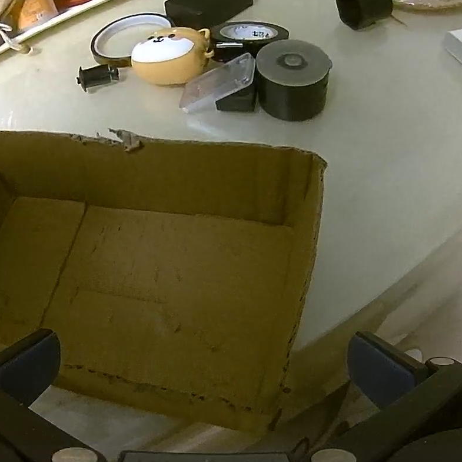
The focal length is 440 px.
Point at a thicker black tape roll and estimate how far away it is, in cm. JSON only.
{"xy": [291, 69], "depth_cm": 32.0}
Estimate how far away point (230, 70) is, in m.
0.337
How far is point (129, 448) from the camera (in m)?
0.228
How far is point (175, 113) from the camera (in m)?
0.366
